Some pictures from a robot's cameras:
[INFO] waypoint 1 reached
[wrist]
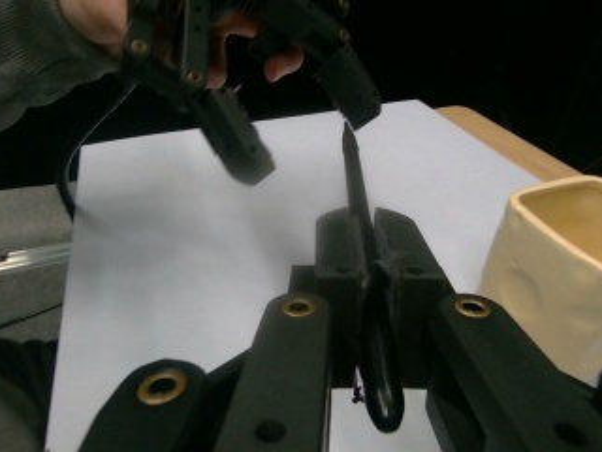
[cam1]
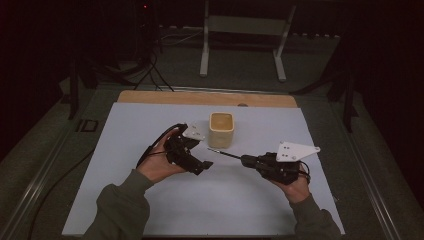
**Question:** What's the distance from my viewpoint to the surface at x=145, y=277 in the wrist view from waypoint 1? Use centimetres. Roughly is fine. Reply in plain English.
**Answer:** Seen from the camera, the surface at x=145, y=277 in the wrist view from waypoint 1 lies at a depth of 35 cm.

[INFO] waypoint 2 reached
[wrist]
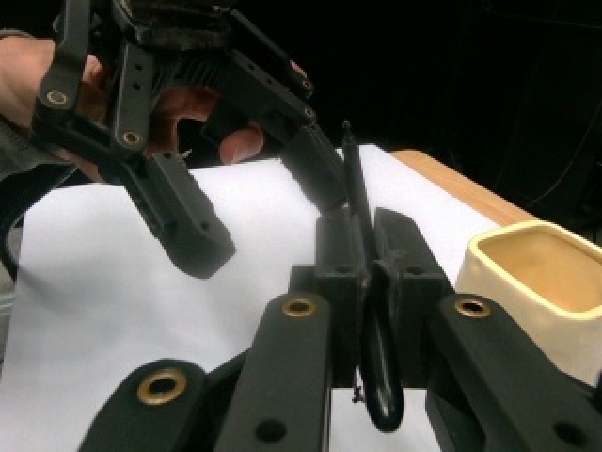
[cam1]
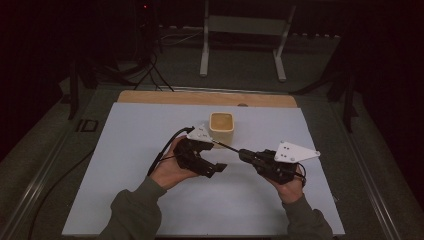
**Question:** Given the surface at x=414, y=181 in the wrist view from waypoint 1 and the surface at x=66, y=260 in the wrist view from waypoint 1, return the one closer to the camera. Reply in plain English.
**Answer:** The nearer to the camera, of the surface at x=414, y=181 in the wrist view from waypoint 1 and the surface at x=66, y=260 in the wrist view from waypoint 1, is the surface at x=414, y=181 in the wrist view from waypoint 1.

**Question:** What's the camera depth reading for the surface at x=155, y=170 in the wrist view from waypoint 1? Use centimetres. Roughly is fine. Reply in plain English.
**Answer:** The distance from the camera to the surface at x=155, y=170 in the wrist view from waypoint 1 is 49 cm.

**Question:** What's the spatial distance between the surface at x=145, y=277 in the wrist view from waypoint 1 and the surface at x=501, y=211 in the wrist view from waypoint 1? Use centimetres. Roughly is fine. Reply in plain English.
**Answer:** A string stretched from the surface at x=145, y=277 in the wrist view from waypoint 1 to the surface at x=501, y=211 in the wrist view from waypoint 1 would measure 35 cm.

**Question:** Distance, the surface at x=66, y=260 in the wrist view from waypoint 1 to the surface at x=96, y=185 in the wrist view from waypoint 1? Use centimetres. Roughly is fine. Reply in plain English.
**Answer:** Measured in 3D, the distance from the surface at x=66, y=260 in the wrist view from waypoint 1 to the surface at x=96, y=185 in the wrist view from waypoint 1 is 105 cm.

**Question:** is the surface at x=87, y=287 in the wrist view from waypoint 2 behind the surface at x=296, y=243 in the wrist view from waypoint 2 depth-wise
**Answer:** No

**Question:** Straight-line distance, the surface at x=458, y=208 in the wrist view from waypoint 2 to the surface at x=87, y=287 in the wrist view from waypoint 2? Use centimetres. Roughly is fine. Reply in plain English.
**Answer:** The 3D distance between the surface at x=458, y=208 in the wrist view from waypoint 2 and the surface at x=87, y=287 in the wrist view from waypoint 2 comes to 43 cm.

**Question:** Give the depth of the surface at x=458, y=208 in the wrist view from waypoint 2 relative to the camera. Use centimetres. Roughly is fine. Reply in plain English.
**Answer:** The z-distance from the camera to the surface at x=458, y=208 in the wrist view from waypoint 2 is 52 cm.

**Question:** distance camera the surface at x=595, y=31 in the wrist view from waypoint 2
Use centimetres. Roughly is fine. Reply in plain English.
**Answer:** The distance between the camera and the surface at x=595, y=31 in the wrist view from waypoint 2 comes out to 101 cm.

